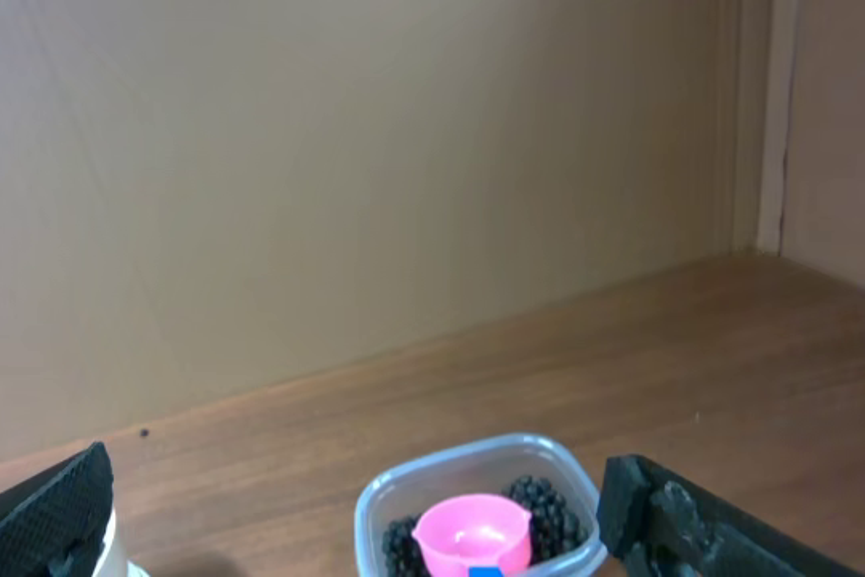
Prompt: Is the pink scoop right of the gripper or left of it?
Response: right

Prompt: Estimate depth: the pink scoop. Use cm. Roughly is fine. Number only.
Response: 36

